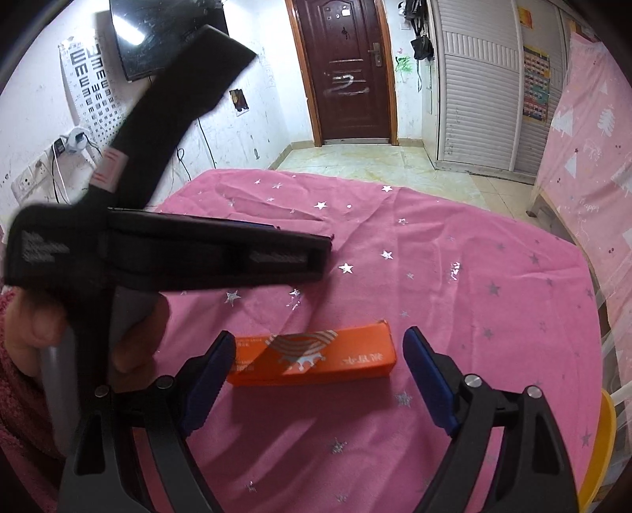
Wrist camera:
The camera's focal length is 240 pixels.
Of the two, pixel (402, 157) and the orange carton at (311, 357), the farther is pixel (402, 157).
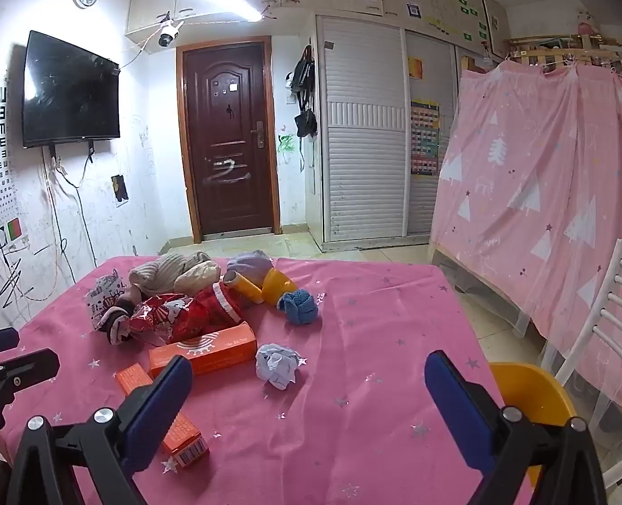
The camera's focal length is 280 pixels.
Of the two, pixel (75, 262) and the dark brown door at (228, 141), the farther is the dark brown door at (228, 141).
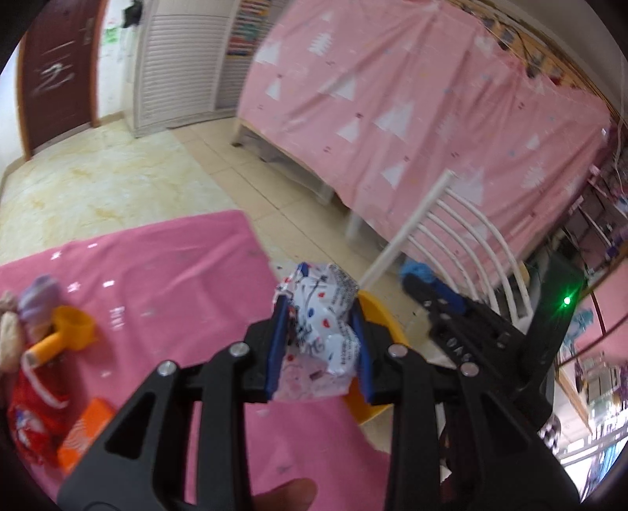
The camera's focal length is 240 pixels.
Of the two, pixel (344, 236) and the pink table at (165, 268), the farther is pixel (344, 236).
